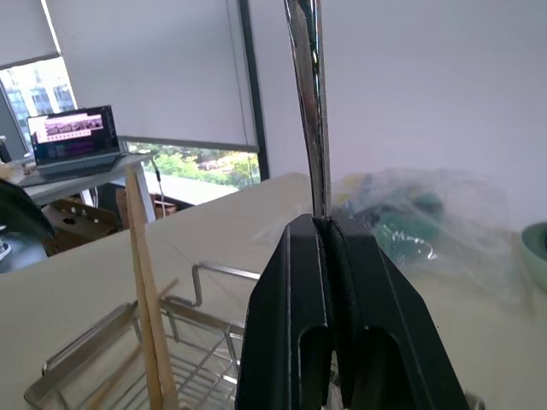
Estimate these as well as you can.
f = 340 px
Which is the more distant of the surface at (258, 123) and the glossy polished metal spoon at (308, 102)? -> The surface at (258, 123)
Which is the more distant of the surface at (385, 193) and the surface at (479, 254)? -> The surface at (385, 193)
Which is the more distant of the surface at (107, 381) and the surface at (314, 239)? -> The surface at (107, 381)
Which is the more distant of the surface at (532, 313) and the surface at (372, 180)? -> The surface at (372, 180)
